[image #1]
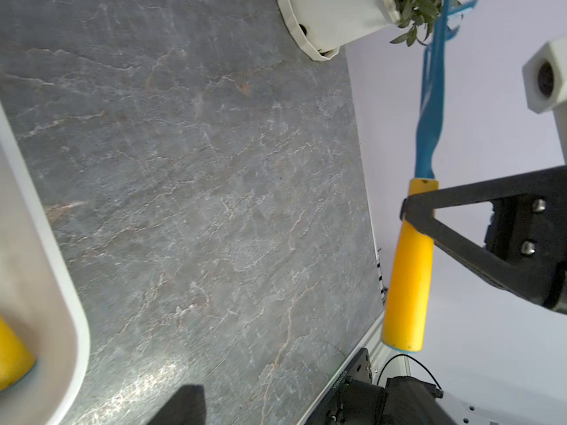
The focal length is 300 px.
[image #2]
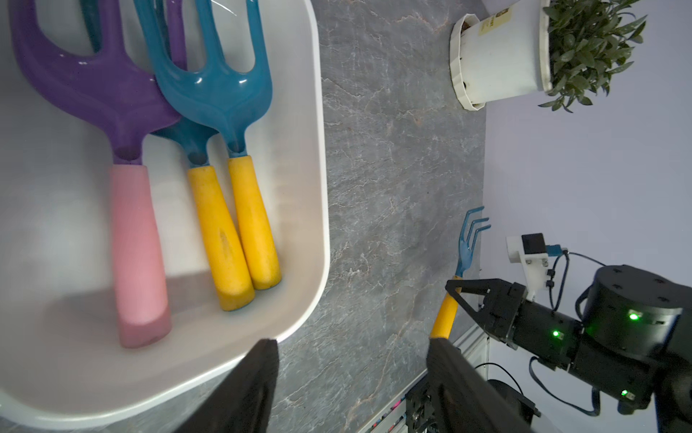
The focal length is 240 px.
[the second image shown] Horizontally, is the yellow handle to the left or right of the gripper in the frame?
left
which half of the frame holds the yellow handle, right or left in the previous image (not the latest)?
right
